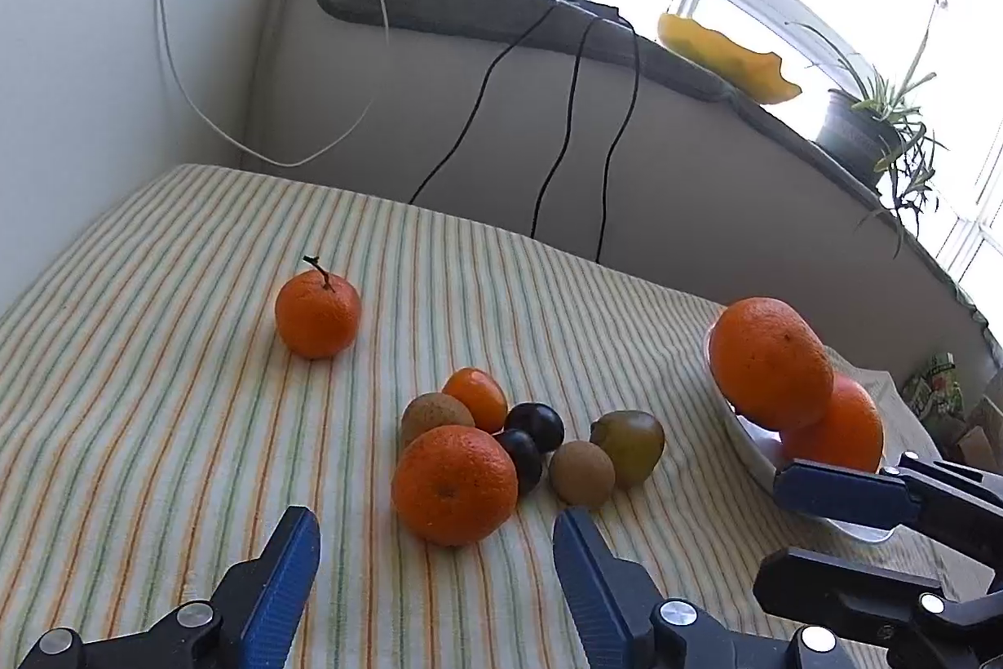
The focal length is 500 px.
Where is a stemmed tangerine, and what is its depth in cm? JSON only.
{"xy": [317, 316], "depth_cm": 19.7}
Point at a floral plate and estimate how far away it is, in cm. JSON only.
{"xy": [748, 445], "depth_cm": 21.2}
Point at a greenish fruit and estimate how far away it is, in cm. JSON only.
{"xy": [629, 446], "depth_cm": 19.5}
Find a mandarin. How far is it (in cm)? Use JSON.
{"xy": [454, 485], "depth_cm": 14.8}
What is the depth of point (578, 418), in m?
0.231
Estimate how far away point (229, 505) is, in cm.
14.8
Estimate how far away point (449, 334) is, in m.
0.251
